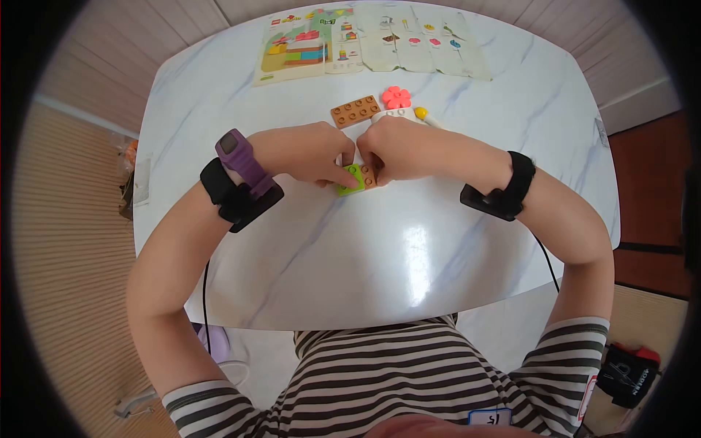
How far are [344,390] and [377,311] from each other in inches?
4.84

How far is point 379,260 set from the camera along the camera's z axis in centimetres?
28.7

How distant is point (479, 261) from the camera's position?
0.286 m

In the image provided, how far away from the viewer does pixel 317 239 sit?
28.8cm

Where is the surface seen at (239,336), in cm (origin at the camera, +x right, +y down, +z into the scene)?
(-64.4, 65.3, 101.8)

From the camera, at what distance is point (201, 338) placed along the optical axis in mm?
824

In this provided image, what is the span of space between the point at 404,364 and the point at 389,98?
1.093ft

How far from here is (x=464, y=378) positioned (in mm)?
169

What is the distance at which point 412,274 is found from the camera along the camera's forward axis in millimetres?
285

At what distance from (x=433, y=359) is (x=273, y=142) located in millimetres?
271

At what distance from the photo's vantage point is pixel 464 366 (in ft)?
0.609

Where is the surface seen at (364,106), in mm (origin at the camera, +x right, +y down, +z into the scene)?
(13, -155, 279)

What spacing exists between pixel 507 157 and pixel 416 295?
0.680 feet

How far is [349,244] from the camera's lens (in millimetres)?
288

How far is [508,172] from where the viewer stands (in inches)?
6.02

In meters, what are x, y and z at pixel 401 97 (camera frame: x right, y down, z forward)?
(0.065, -0.171, 0.274)
